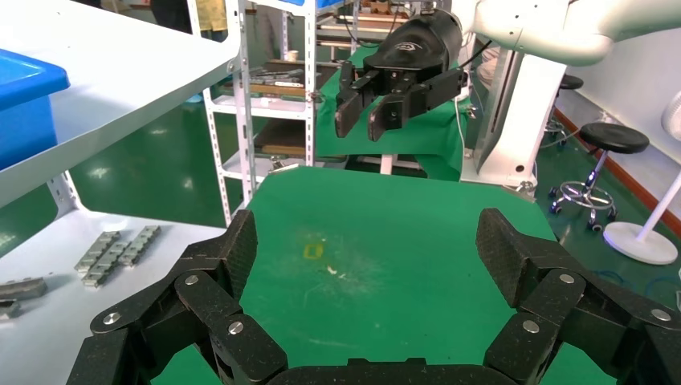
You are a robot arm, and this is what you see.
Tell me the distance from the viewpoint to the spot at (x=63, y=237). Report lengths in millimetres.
642 mm
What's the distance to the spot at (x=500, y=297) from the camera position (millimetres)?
495 mm
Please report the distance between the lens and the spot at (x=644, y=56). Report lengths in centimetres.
206.7 cm
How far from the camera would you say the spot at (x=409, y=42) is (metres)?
0.342 m
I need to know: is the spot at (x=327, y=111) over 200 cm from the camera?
No
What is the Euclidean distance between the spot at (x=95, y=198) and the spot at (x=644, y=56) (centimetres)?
319.9 cm
